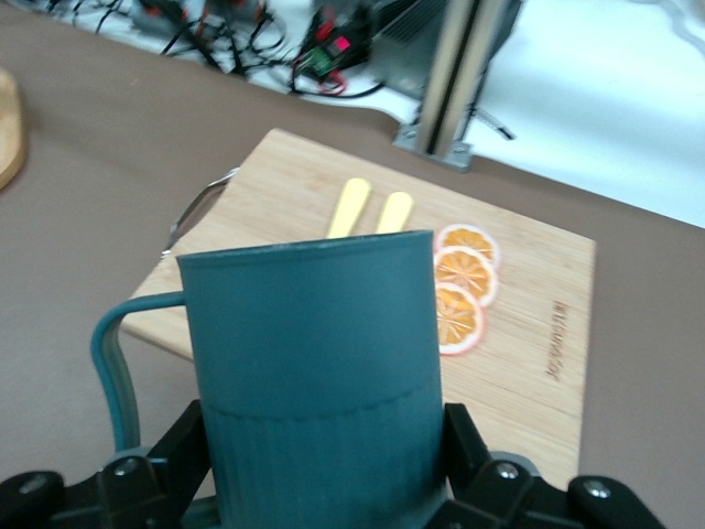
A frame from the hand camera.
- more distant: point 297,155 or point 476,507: point 297,155
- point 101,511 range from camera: 3.7 in
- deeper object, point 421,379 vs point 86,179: point 86,179
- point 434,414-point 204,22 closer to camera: point 434,414
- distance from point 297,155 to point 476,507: 14.5 in
